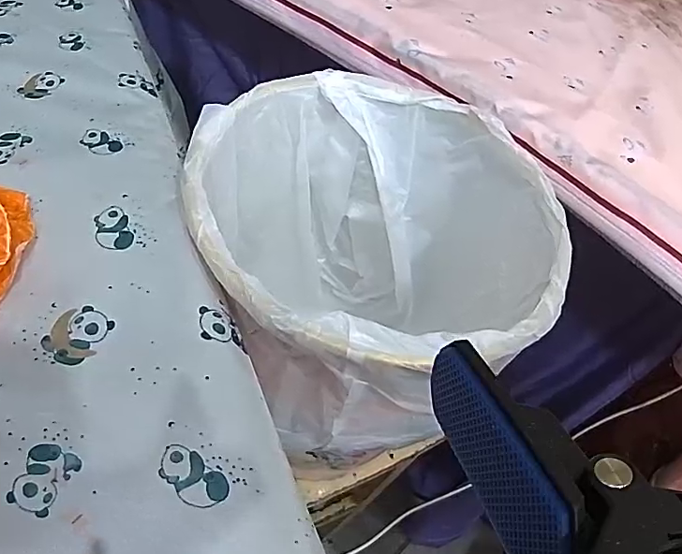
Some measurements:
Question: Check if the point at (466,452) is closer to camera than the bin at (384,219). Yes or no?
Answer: yes

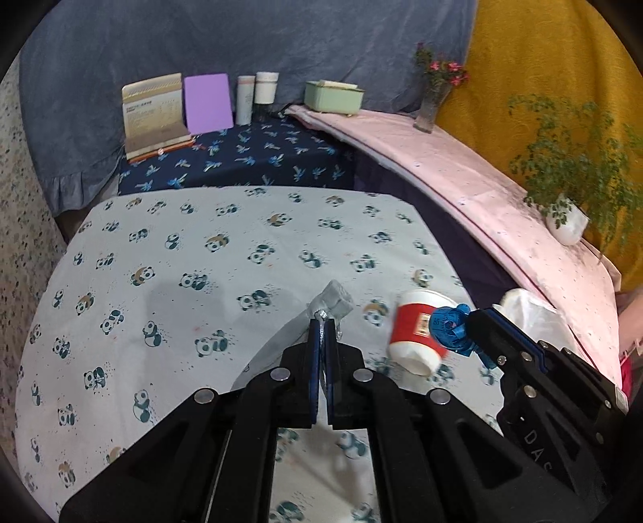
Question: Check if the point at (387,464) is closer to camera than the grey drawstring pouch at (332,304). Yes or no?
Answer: yes

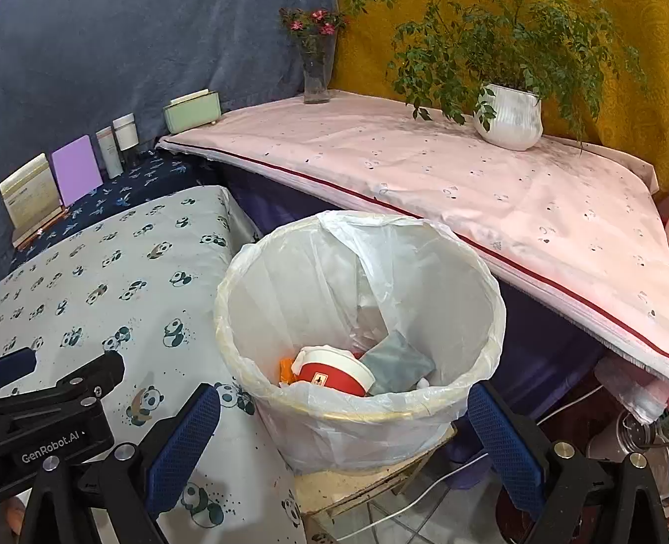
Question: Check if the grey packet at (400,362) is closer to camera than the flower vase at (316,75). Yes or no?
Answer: yes

